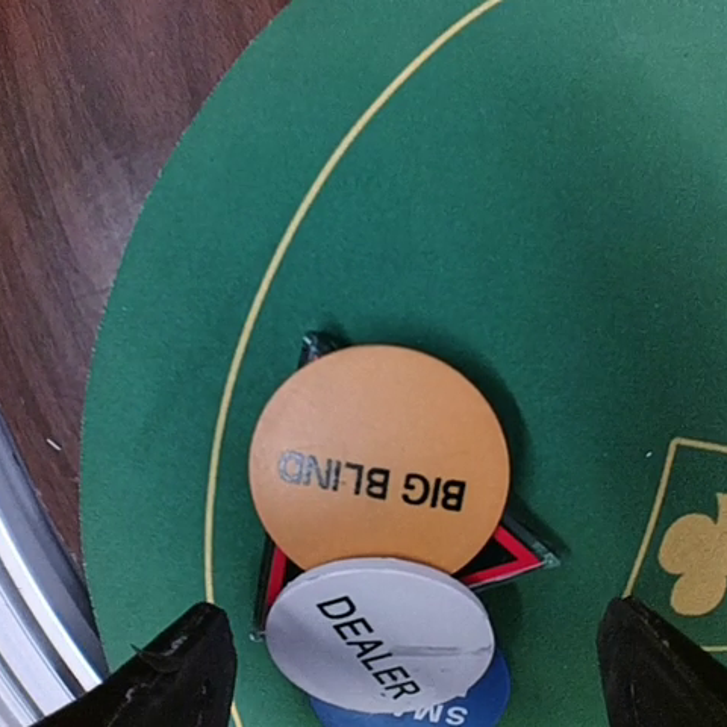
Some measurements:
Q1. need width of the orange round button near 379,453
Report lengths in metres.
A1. 0.047 metres.

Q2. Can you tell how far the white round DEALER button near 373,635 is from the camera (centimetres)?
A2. 9.1 centimetres.

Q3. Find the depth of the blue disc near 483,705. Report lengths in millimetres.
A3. 102 millimetres.

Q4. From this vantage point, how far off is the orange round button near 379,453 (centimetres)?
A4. 9.1 centimetres.

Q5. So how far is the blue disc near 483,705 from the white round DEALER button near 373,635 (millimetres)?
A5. 39 millimetres.

